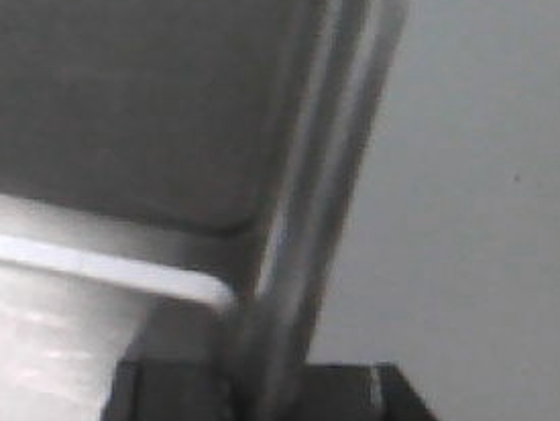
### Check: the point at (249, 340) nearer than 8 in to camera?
yes

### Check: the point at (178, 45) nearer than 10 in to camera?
yes

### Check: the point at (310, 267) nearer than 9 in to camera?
yes

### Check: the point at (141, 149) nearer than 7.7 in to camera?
yes

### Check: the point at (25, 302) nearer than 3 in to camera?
no

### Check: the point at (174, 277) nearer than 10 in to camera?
yes

